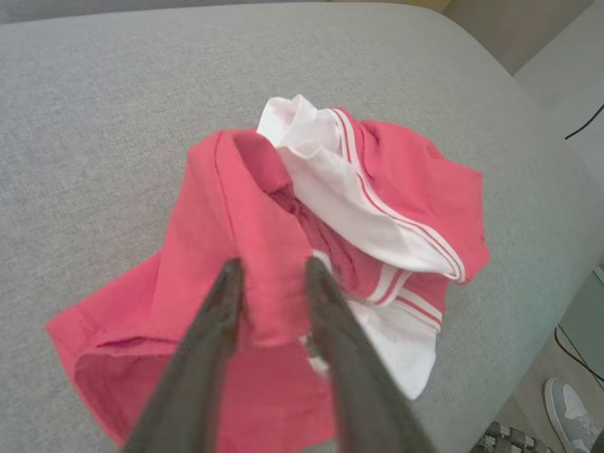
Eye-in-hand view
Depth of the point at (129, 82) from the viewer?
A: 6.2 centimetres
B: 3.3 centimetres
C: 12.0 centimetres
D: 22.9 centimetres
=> D: 22.9 centimetres
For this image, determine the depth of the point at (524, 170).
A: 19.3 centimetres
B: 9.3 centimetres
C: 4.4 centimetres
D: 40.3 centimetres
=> D: 40.3 centimetres
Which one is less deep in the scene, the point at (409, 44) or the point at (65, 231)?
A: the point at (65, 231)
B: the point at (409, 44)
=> A: the point at (65, 231)
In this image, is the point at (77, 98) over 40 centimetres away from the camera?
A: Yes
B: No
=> B: No
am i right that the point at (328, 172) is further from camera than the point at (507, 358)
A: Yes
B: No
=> B: No
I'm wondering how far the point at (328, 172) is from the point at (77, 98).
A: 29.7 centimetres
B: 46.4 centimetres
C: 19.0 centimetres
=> C: 19.0 centimetres
